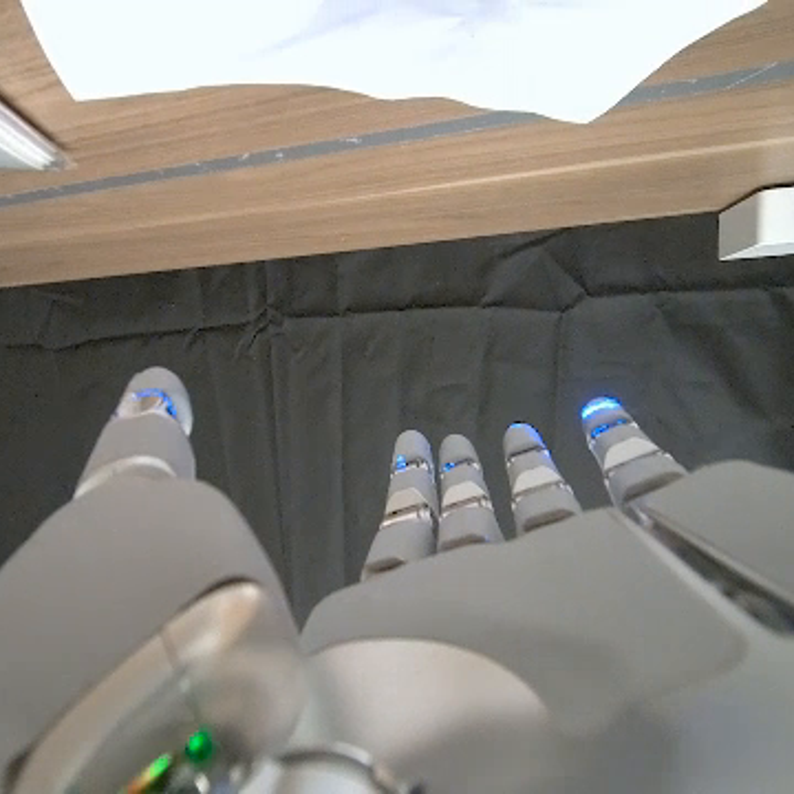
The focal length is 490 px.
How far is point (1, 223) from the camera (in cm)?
44.0
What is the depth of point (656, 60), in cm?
23.3
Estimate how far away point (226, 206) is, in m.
0.418
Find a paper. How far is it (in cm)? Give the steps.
Position in the image: (539, 56)
Opposite edges: (49, 60), (664, 60)
Apparent span = 664 - 49 = 615 px
Real span ≈ 27.8 cm
Depth = focal length × real span / apparent span = 490 × 27.8 / 615 = 22.1 cm
